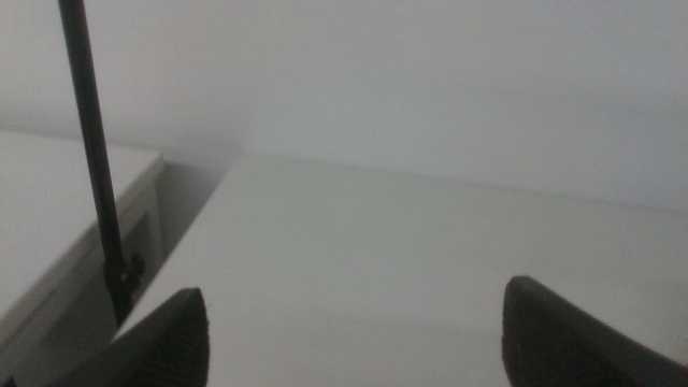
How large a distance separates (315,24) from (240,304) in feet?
1.144

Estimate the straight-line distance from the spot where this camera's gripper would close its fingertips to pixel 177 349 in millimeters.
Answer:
43

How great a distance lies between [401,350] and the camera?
1.338 ft

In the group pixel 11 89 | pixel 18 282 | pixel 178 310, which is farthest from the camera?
pixel 11 89

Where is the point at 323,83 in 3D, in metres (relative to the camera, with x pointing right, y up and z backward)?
(-0.034, 0.146, -0.630)

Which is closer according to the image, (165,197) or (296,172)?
(296,172)

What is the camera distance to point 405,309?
1.474ft

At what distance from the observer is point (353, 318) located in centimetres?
43.5

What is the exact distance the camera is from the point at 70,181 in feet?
1.901

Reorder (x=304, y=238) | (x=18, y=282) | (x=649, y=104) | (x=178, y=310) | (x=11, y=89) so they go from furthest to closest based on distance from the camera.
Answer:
(x=11, y=89) > (x=649, y=104) > (x=304, y=238) > (x=18, y=282) > (x=178, y=310)

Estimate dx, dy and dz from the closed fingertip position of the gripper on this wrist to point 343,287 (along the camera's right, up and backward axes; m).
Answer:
(-0.009, -0.060, -0.349)

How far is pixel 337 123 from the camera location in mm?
657

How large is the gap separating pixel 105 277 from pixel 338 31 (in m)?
0.388

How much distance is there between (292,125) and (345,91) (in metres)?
0.089

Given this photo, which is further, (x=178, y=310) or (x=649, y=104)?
(x=649, y=104)

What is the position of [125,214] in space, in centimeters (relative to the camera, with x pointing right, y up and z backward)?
(-27.1, -2.2, -59.2)

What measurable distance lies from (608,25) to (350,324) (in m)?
0.444

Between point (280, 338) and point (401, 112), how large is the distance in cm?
34.8

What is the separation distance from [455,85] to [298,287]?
1.070ft

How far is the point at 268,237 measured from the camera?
525 millimetres

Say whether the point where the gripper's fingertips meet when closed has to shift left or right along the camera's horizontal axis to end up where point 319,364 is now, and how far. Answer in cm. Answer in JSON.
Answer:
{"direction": "left", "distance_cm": 2.7}

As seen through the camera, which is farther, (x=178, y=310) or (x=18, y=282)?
(x=18, y=282)

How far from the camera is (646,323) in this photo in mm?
460

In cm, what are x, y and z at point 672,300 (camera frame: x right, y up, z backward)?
(32.5, -10.5, -49.1)

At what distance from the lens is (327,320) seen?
43.0 centimetres

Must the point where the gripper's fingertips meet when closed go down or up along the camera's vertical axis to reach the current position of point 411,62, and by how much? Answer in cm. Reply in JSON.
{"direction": "up", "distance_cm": 19.4}

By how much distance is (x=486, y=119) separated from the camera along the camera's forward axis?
2.066 ft
